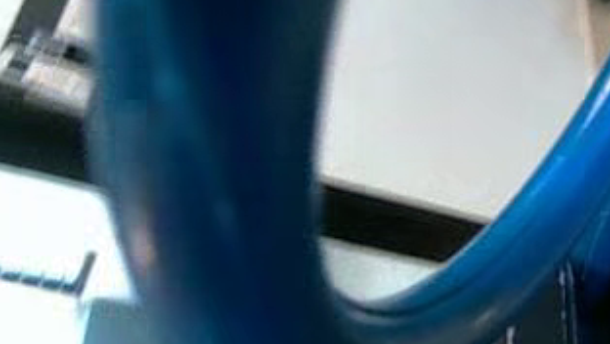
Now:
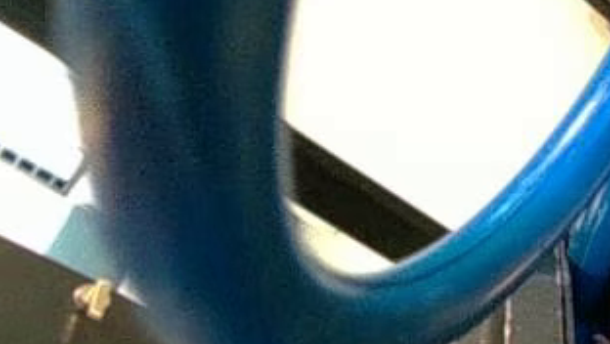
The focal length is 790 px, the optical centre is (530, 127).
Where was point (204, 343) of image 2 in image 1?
on the gripper
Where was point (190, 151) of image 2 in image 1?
on the gripper
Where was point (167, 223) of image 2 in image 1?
on the gripper
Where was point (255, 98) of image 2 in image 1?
on the gripper
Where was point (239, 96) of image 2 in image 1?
on the gripper
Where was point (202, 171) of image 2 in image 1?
on the gripper
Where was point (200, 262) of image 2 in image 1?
on the gripper
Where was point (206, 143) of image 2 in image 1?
on the gripper
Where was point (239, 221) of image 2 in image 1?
on the gripper
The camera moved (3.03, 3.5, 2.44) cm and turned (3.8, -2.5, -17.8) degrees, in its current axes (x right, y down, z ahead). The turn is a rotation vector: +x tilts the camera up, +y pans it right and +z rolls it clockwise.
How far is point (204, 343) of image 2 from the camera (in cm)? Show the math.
Match in image 1: it moves with the camera, so can't triangulate
Depth ≈ 6.8 cm
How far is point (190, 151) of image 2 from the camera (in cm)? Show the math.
Match in image 1: it moves with the camera, so can't triangulate
Depth ≈ 6.4 cm
